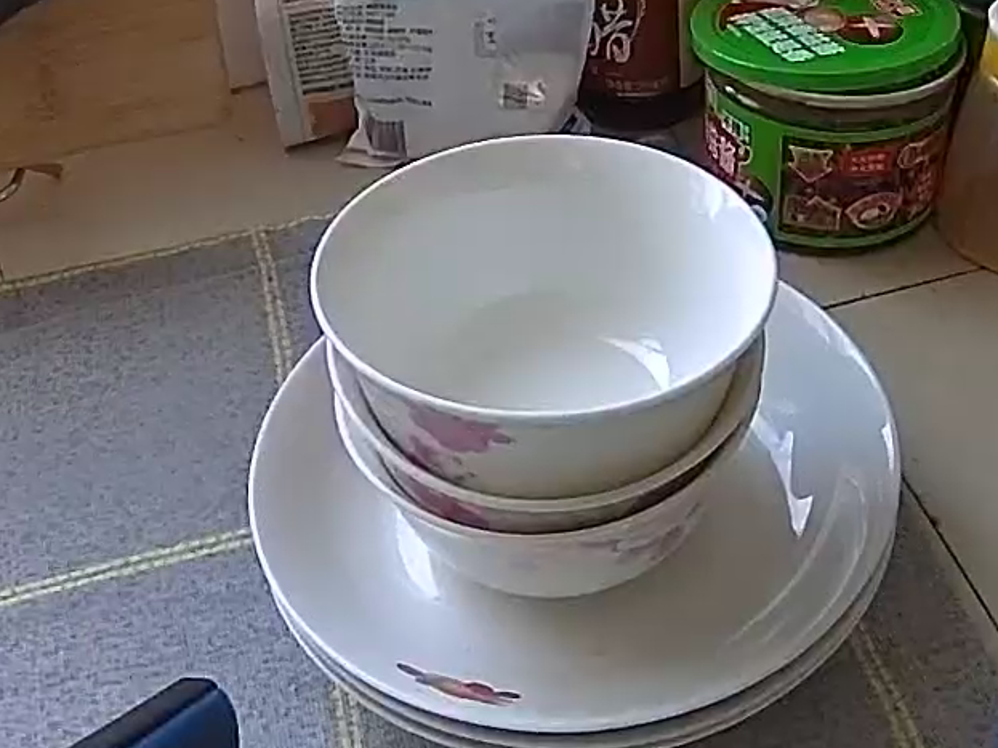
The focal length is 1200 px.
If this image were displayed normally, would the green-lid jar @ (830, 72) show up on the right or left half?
Right.
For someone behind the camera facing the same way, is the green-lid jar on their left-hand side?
No.
